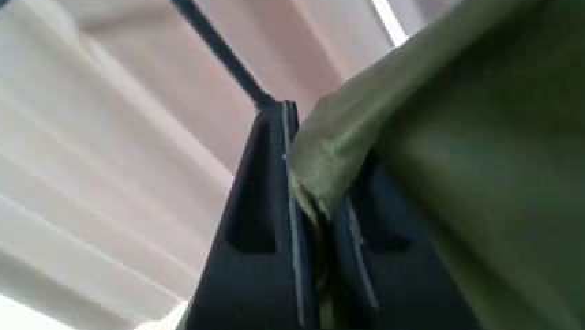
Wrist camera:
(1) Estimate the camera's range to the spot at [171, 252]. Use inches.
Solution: 48.0 inches
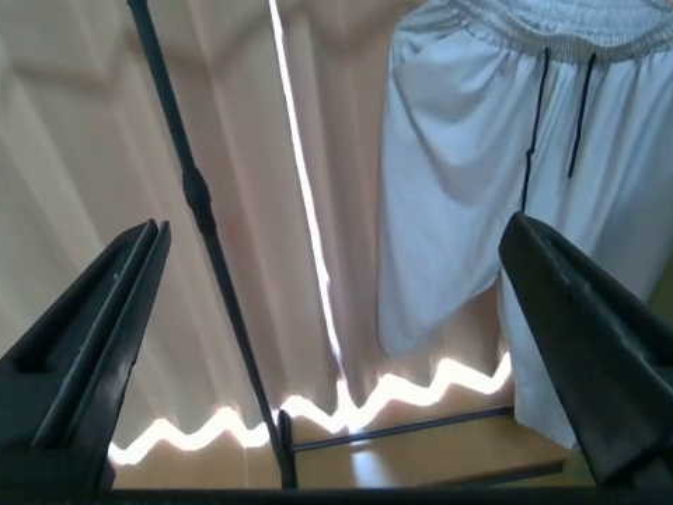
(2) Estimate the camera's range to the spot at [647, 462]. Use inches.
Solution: 4.1 inches
